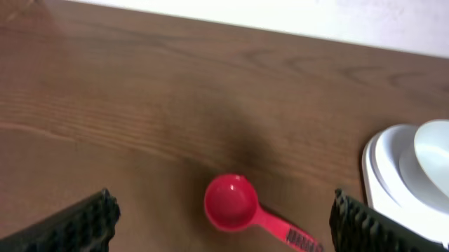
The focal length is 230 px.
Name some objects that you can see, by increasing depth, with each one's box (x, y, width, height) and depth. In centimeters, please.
white saucer: [362, 125, 87, 123], 29.0 cm
red measuring spoon: [204, 174, 119, 78], 29.1 cm
white cup: [399, 120, 50, 94], 29.8 cm

